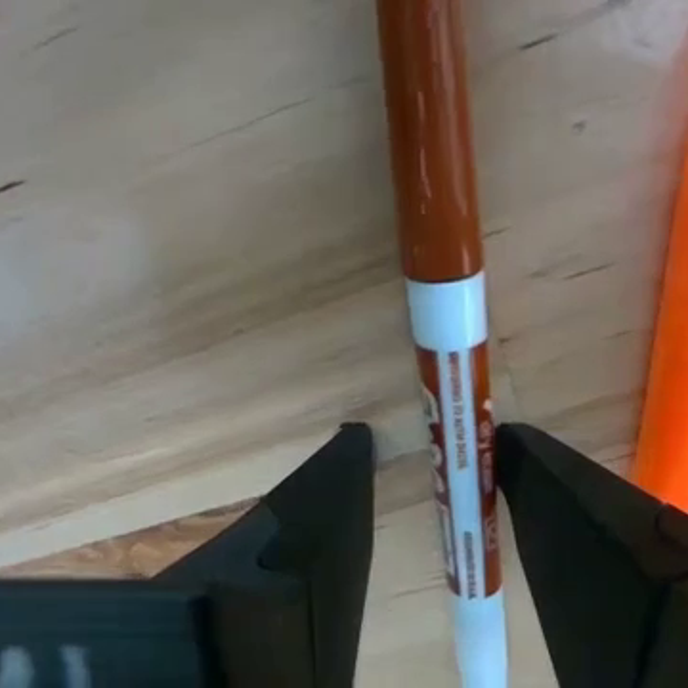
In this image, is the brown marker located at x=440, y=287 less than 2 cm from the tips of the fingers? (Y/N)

N.

